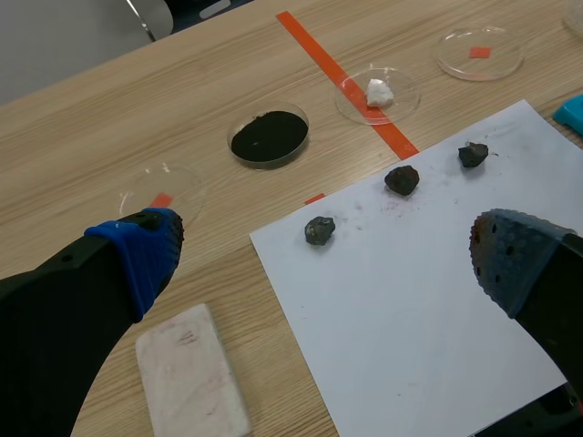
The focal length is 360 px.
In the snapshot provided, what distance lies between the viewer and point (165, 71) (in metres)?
0.488

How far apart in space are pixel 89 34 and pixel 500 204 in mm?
1140

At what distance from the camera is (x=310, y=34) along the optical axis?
480 mm

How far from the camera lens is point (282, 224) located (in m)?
0.327

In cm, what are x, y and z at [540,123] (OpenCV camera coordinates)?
(23.3, -9.7, 33.6)

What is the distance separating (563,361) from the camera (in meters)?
0.079

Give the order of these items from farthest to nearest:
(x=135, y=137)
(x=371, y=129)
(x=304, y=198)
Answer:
(x=135, y=137)
(x=371, y=129)
(x=304, y=198)

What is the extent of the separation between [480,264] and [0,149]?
57.0cm

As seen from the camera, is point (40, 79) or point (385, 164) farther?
point (40, 79)

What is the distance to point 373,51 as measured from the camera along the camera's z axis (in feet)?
1.435

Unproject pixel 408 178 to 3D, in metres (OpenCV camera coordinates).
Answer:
(0.099, -0.040, 0.313)

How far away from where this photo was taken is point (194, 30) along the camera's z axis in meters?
0.534

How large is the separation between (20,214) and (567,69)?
23.88 inches

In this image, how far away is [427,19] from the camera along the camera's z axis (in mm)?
454

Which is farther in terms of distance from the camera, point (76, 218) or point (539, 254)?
point (76, 218)

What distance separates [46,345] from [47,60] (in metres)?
1.216

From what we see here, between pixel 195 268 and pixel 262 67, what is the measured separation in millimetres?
281

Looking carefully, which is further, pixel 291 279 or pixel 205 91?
pixel 205 91

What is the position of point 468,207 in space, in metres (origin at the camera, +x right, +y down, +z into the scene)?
(0.149, -0.015, 0.306)

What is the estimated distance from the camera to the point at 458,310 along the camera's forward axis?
262 millimetres

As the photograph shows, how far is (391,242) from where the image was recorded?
30.0 centimetres

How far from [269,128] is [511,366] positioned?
307 mm

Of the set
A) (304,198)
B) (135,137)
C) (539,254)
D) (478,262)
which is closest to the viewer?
(539,254)
